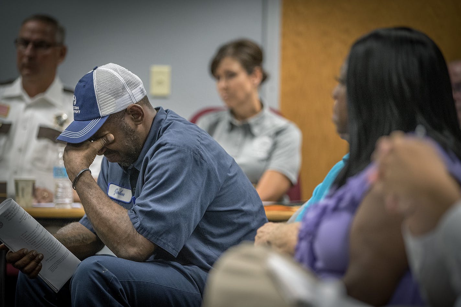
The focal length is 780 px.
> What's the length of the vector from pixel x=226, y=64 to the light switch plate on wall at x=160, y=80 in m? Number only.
0.40
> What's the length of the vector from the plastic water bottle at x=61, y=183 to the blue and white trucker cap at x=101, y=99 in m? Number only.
0.55
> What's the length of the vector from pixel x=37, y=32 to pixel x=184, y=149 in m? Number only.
1.33
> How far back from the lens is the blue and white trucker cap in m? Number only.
1.91
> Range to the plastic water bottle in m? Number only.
2.37
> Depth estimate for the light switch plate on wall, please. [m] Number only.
3.25
